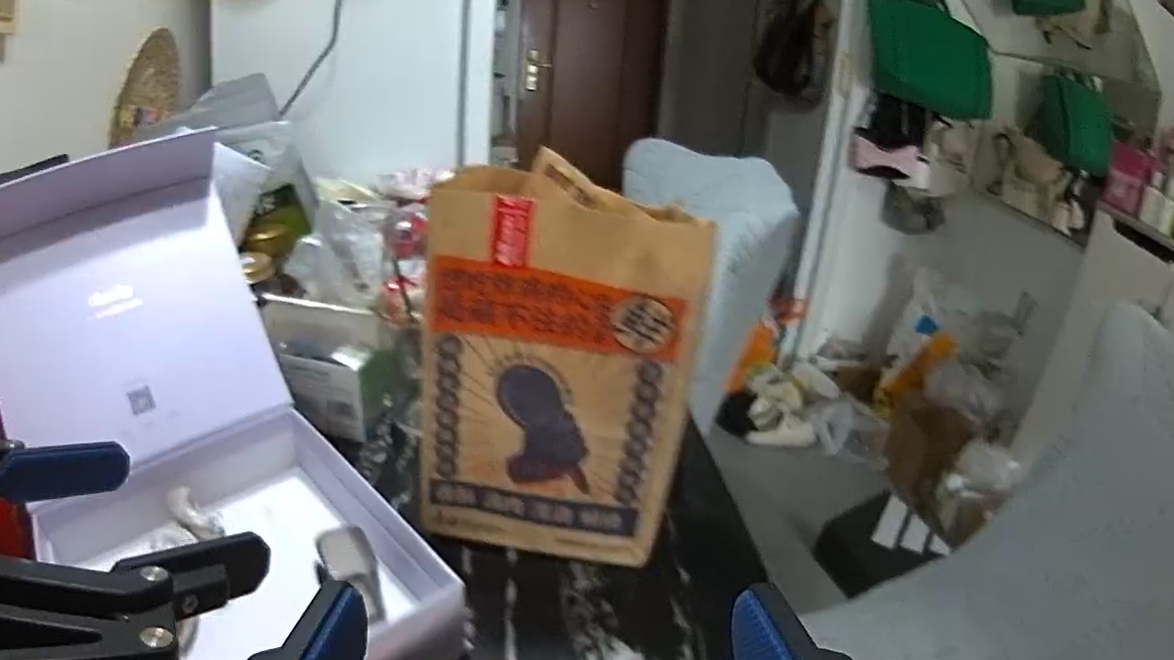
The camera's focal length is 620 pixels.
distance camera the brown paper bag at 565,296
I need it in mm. Maybe 322 mm.
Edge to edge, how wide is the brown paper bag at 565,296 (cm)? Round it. I'd put it at 15 cm.
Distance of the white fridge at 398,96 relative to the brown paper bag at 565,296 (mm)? About 828 mm, straight-line.
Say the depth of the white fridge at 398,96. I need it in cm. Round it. Somewhere near 93 cm.
